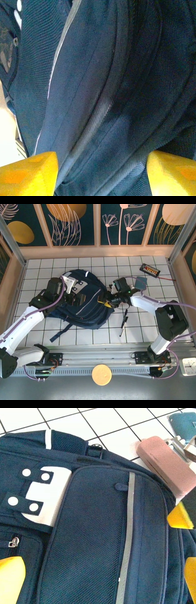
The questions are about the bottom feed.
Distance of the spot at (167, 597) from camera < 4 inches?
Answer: No.
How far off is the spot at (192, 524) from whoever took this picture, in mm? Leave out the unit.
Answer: 180
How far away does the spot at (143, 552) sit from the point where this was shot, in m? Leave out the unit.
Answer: 0.222
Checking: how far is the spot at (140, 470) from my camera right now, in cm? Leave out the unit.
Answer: 28.7
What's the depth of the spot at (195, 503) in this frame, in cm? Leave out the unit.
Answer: 17.8
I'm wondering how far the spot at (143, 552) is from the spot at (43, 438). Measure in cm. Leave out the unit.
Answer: 27.6
